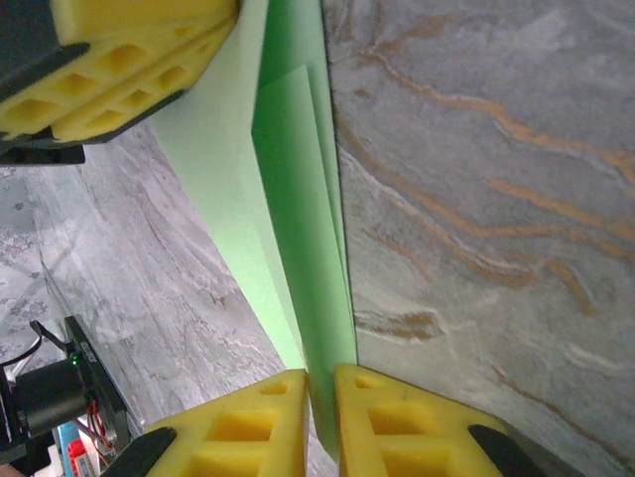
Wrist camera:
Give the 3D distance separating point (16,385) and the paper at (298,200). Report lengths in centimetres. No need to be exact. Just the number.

42

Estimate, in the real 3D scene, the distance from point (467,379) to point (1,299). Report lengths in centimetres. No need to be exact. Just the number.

75

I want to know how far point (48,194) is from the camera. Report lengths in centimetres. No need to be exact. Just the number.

41

